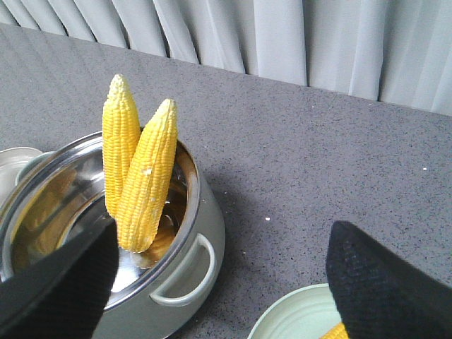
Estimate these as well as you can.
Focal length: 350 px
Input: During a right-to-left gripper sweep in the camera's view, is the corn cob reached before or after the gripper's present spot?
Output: after
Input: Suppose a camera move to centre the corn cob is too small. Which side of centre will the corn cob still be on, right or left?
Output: left
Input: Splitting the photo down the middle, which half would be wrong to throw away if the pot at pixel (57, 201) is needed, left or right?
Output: left
